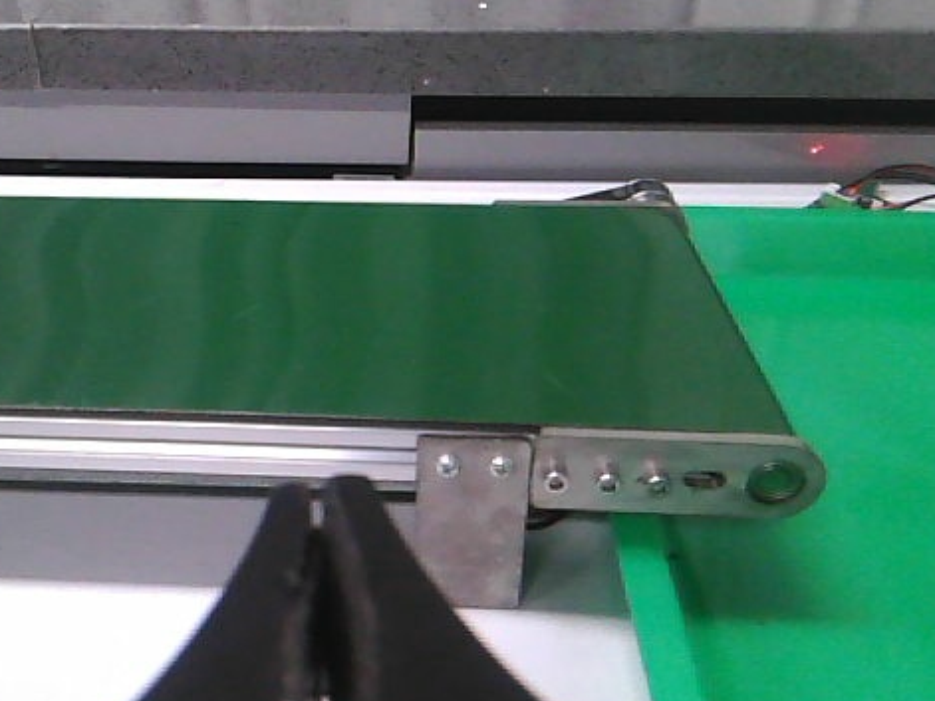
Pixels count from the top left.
Operator: how much distance between gripper fingers and the green tray at (799, 650)
Tell me briefly.
Robot: The fingertips are 237 mm from the green tray at (799, 650).
